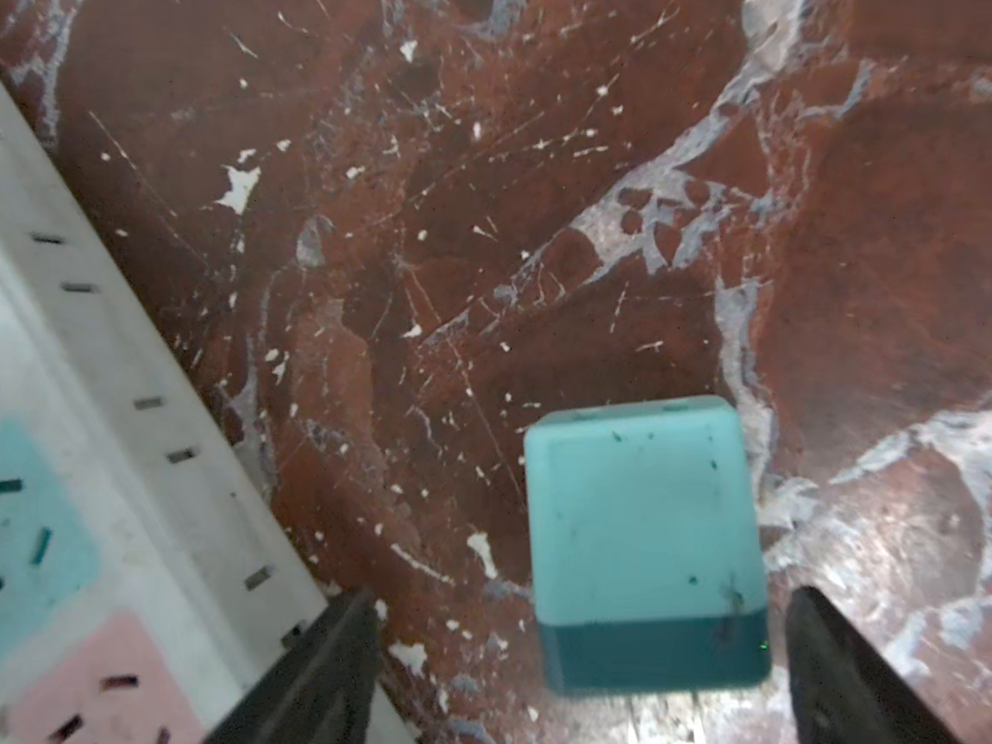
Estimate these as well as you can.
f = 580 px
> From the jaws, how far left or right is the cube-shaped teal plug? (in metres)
0.012 metres to the right
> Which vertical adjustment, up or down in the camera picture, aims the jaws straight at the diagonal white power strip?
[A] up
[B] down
A
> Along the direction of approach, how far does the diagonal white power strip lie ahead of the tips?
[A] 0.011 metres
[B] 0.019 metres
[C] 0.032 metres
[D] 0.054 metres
C
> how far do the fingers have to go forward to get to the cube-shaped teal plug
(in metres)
0.012 metres
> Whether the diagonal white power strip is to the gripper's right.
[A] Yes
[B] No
B
